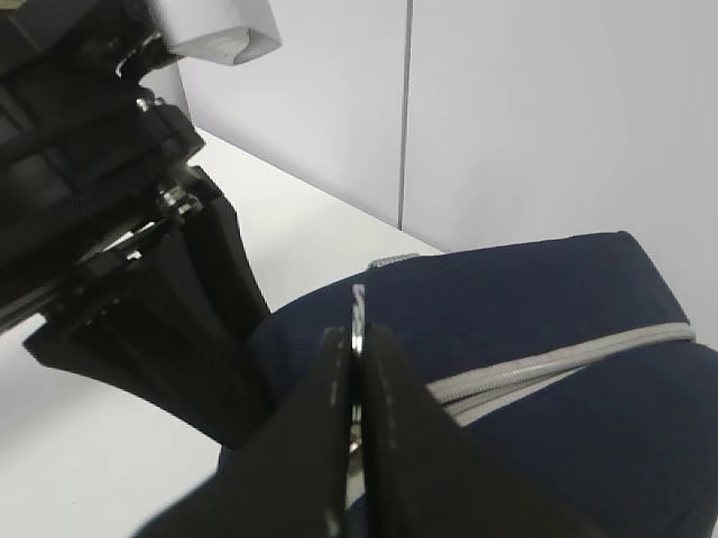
**Say how much deeper the surface at (379, 154) sits than the surface at (134, 498).
Options: 18cm | 10cm**
18cm

**From the surface at (452, 502), how far is the surface at (134, 498)?
Options: 13cm | 40cm | 23cm | 69cm**
40cm

**Report the point-to-point distance between the surface at (379, 154) and the surface at (412, 192).
Options: 5cm | 3cm**
5cm

**The surface at (466, 216) — depth?
Options: 87cm | 53cm | 20cm | 32cm**
53cm

**Distance of the surface at (546, 158) from the lens?
Options: 44cm | 63cm | 131cm | 91cm**
44cm

**From where this photo was taken, how far away is the surface at (412, 192)?
Options: 57cm | 100cm | 32cm | 18cm**
57cm

